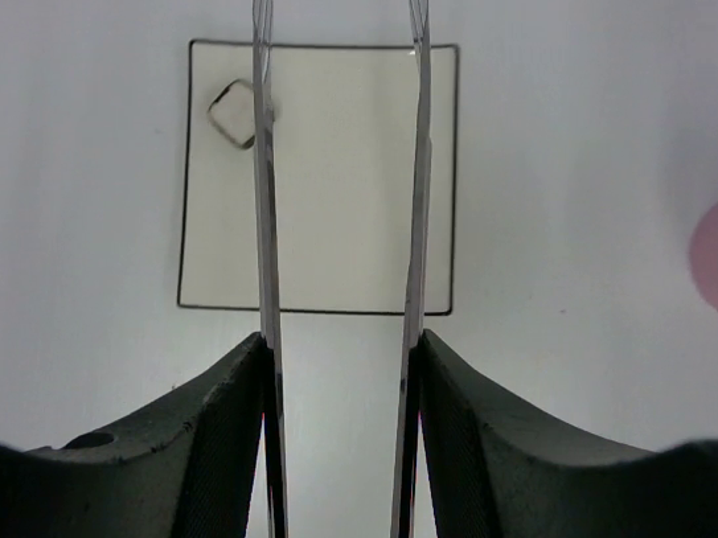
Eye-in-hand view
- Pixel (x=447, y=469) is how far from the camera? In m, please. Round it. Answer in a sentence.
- Measured from the camera, pixel (x=447, y=469) is 0.10 metres away.
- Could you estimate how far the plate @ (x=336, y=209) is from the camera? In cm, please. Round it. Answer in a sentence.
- Along the camera's viewing axis, the plate @ (x=336, y=209) is 42 centimetres out.
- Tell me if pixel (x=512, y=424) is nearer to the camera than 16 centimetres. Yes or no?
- Yes
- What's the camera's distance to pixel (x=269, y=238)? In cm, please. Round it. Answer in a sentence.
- The camera sees pixel (x=269, y=238) at a depth of 42 centimetres.
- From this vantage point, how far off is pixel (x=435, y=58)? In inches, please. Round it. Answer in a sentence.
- Pixel (x=435, y=58) appears at a camera distance of 17 inches.
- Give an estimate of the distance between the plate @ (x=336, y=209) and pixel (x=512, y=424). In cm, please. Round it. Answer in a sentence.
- The plate @ (x=336, y=209) and pixel (x=512, y=424) sit about 35 centimetres from each other.
